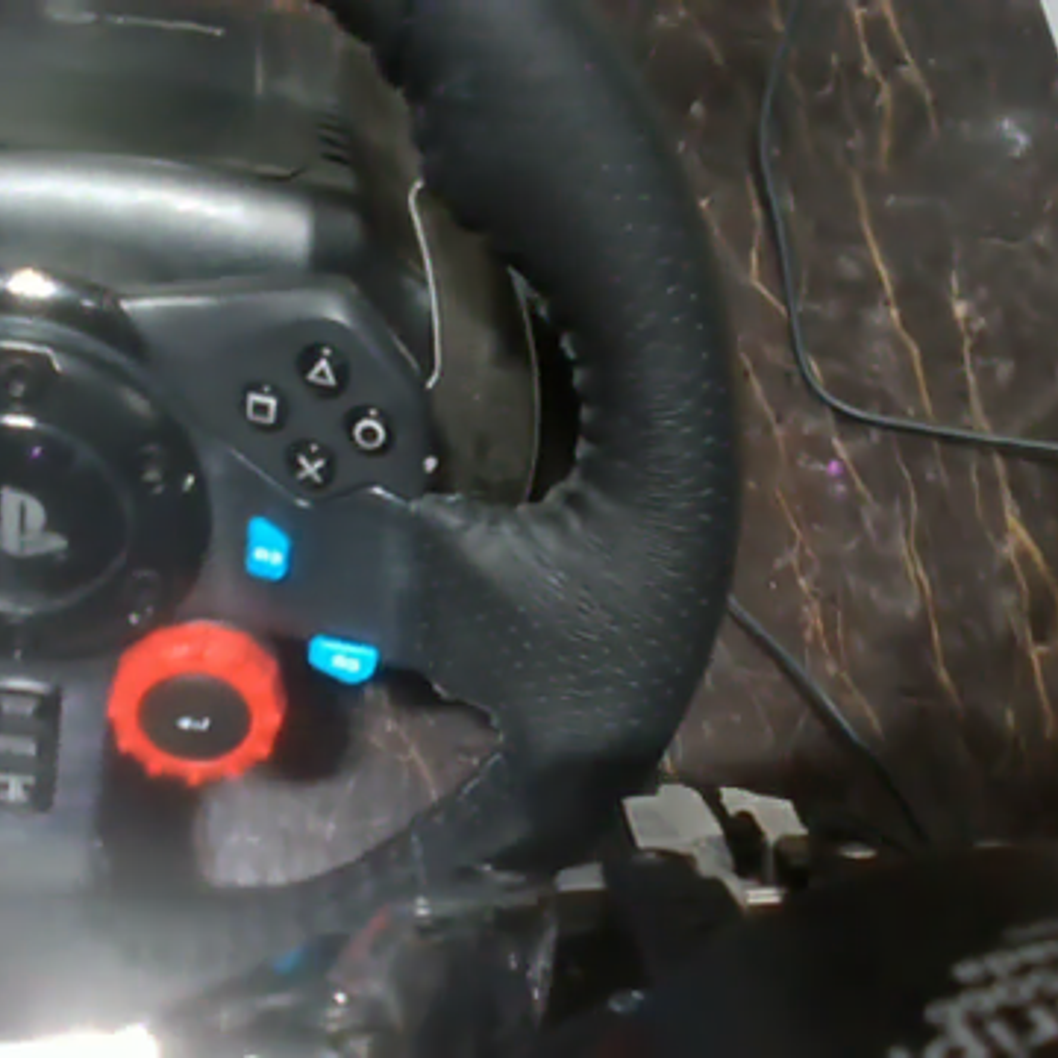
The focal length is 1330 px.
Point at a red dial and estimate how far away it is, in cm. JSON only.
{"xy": [198, 692], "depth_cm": 26.9}
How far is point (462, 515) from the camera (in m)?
0.258
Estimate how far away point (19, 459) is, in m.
0.247
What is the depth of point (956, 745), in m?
0.436
